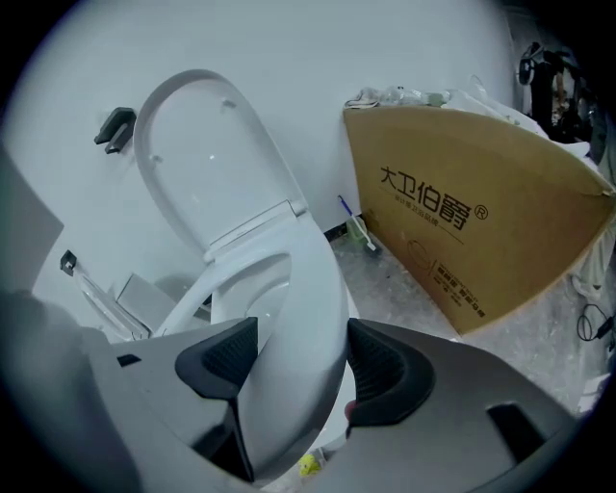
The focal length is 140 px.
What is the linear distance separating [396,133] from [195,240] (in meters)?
0.676

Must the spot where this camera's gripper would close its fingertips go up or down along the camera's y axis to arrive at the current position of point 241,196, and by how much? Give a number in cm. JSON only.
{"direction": "up", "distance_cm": 20.1}

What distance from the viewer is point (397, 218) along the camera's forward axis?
0.507m

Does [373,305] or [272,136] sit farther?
[373,305]

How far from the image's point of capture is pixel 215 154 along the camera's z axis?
310 millimetres

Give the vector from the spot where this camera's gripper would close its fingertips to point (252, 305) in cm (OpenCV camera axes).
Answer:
(-16.5, 13.1, 33.2)

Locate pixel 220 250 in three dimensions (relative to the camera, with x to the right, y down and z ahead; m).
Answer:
(-0.263, 0.007, 0.413)

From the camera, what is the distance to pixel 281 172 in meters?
0.364

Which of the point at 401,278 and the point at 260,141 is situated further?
the point at 401,278

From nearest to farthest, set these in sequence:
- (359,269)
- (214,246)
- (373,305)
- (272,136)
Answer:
(214,246), (272,136), (373,305), (359,269)

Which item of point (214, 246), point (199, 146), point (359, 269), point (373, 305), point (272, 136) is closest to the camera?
point (199, 146)

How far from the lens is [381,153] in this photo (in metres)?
0.405

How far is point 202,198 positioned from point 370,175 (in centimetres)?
61.5

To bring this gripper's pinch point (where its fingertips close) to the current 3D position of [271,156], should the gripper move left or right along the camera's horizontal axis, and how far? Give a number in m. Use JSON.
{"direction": "left", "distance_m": 0.082}

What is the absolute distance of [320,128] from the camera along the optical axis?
488 mm

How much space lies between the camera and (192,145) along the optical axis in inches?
11.05

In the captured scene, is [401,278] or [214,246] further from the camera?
[401,278]

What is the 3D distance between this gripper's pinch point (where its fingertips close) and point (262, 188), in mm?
377

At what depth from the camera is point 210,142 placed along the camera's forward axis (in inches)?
11.46

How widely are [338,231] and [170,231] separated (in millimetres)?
913

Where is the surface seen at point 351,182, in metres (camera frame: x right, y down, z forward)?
(0.233, -0.338, 0.691)

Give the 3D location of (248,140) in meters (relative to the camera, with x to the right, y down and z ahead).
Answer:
(-0.148, -0.280, 0.312)

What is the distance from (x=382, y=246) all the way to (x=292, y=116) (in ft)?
2.416

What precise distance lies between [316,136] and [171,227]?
0.607 metres

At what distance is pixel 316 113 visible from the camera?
17.47 inches

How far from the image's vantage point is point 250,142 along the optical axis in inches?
12.44

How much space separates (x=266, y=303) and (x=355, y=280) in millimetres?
436
